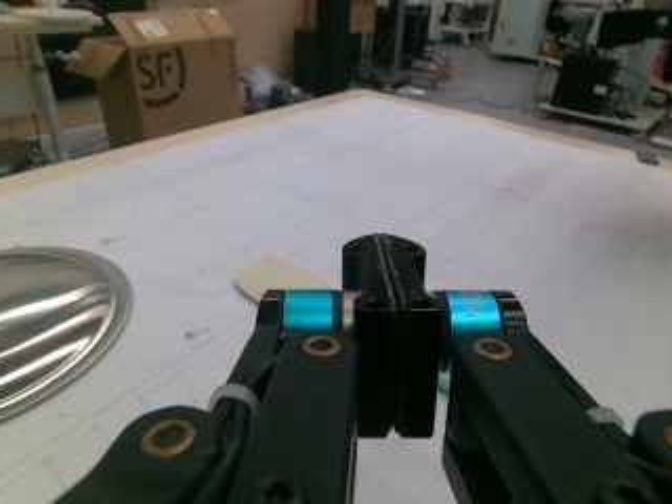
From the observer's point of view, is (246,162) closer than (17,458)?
No

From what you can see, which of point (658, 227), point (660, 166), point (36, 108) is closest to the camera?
point (658, 227)

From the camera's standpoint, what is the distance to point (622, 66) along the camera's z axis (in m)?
2.875

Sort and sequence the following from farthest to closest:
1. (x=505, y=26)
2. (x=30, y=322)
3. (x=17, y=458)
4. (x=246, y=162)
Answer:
(x=505, y=26)
(x=246, y=162)
(x=30, y=322)
(x=17, y=458)

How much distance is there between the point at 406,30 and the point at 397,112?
366.0cm

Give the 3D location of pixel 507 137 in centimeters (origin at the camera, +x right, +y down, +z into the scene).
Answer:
(20.8, -13.9, 55.3)

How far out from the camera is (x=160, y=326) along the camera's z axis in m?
0.243

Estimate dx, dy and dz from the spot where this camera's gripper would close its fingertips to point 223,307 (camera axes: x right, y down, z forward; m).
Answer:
(-0.073, 0.024, 0.145)

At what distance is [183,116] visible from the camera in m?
1.901

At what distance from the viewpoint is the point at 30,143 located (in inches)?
83.25

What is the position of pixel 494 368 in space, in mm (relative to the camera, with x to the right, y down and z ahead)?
(23, 17, 65)

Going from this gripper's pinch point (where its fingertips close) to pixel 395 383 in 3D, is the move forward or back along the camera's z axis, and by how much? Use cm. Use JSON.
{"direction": "back", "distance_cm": 3.5}

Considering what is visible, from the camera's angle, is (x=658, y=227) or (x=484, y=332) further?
(x=658, y=227)

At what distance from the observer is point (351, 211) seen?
36.6cm

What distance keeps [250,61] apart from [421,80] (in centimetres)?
146.4

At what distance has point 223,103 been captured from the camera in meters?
2.052

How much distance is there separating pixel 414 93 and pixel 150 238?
3.439 meters

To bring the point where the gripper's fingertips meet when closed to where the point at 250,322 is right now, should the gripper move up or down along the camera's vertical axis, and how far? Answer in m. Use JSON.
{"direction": "down", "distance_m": 0.031}

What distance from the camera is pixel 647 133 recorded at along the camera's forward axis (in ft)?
9.311

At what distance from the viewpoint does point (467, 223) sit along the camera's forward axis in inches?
14.02

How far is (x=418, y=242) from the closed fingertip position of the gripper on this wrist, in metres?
0.222

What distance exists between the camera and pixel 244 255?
0.305m

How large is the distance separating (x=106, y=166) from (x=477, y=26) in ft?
19.194

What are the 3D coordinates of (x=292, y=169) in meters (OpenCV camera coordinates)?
(-0.041, -0.079, 0.433)

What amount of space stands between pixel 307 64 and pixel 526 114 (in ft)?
5.158

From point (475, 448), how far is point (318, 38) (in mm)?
1542
